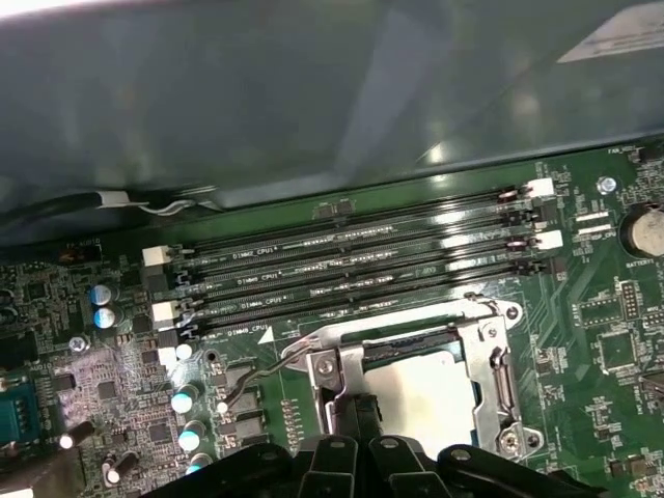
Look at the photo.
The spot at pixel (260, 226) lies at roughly 6.6 inches from the camera.
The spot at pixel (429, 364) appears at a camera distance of 6.5 inches.
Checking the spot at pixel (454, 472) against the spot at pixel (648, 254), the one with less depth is the spot at pixel (454, 472).
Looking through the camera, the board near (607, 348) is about 7.1 inches away.
